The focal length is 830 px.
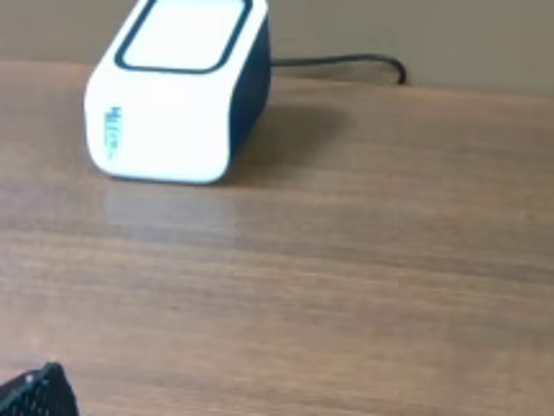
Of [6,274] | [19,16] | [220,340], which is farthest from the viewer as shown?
[19,16]

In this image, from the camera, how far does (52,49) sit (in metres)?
0.718

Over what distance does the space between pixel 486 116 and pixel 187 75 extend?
209 millimetres

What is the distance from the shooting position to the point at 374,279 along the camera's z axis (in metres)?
0.429

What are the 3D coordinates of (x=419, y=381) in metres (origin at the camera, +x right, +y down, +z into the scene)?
(0.062, 0.075, 0.364)

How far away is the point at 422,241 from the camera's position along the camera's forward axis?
0.453 m

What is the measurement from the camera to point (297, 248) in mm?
458

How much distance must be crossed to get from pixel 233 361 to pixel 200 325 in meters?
0.031

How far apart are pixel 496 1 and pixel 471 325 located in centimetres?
28.5

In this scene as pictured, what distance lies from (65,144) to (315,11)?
0.198m

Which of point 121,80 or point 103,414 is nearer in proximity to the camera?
point 103,414

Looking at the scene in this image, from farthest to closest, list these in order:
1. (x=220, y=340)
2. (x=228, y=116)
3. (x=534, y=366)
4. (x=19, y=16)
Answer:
1. (x=19, y=16)
2. (x=228, y=116)
3. (x=220, y=340)
4. (x=534, y=366)

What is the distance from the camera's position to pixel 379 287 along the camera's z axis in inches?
16.62

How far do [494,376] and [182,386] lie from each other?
0.133m

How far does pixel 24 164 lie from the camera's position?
0.570 meters

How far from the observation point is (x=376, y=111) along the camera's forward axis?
596mm

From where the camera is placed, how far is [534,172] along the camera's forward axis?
503 millimetres

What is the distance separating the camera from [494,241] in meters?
0.446

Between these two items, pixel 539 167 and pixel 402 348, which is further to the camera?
pixel 539 167

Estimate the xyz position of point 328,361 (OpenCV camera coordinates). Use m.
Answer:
(0.024, 0.067, 0.382)

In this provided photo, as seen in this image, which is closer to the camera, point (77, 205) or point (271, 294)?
point (271, 294)

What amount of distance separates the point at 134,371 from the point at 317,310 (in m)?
0.085

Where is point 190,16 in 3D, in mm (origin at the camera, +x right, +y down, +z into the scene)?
(-54, -124, 550)
